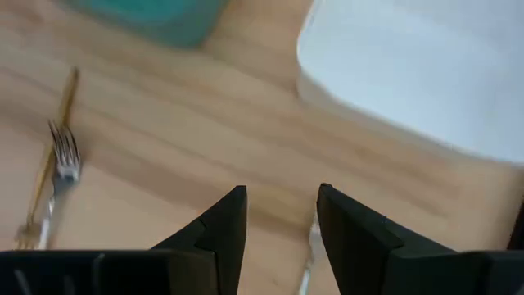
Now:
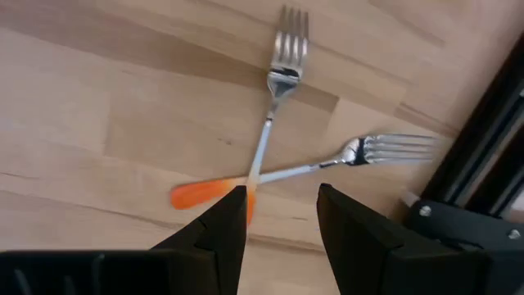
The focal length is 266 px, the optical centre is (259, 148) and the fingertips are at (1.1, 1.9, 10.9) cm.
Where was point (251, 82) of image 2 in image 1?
[297, 237]
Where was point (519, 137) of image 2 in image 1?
out of view
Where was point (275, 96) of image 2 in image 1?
[313, 250]
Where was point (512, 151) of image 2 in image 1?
out of view
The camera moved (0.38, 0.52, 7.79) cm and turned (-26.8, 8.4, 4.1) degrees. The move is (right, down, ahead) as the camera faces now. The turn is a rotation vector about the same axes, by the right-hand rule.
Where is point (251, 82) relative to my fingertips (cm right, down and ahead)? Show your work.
In image 1: (297, 237)
Lens distortion: small
Without the rotation = (297, 237) rotated by (26.8, -8.4, -4.1) degrees = (258, 107)
Disparity in y = 107 - 82 = 25 px
Pixels from centre = 107 - 148 = -41 px
Depth = (focal length · move down - pixels from centre · move ahead) / disparity = (266 · 0.52 - (-41) · 7.79) / 25 = (138.32 - (-319.39)) / 25 = 457.71 / 25 = 18.3 cm
Right of the camera = (x - centre x) · depth / focal length = (251 - 259) · 18.3 / 266 = -0.6 cm
Down from the camera = (y - centre y) · depth / focal length = (82 - 148) · 18.3 / 266 = -4.5 cm
From the fingertips = (right, down, depth) - fingertips = (-0.6, -4.5, 18.3) - (1.1, 1.9, 10.9) = (-1.7, -6.4, 7.4) cm
Between the fingers? no
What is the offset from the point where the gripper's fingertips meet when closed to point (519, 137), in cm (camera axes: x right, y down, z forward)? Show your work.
In image 1: out of view, so can't triangulate
Depth ≈ 20.9 cm
Right of the camera ≈ 20.7 cm
Down from the camera ≈ -0.9 cm
From the fingertips = (right, down, depth) - fingertips = (20.7, -0.9, 20.9) - (1.1, 1.9, 10.9) = (19.6, -2.8, 10.0) cm
Between the fingers? no
